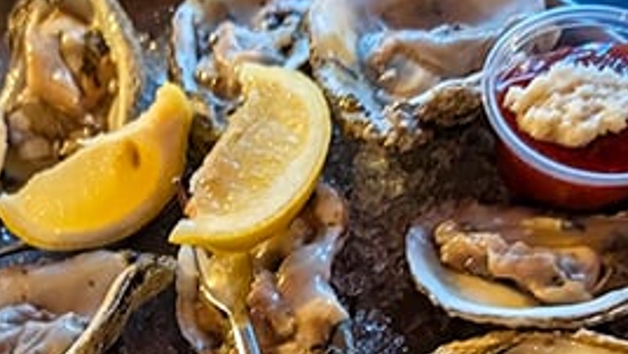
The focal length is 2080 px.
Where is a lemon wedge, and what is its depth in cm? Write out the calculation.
Location: (104, 181)
Opposite edges: (19, 237), (190, 116)
Apparent span = √((190 − 19)² + (237 − 116)²) = 209 px
True span ≈ 6.6 cm
Distance from the camera = focal length × true span / apparent span = 2080 × 6.6 / 209 = 65.7 cm
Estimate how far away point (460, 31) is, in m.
0.685
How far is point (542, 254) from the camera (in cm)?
63.3
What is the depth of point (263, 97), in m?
0.635
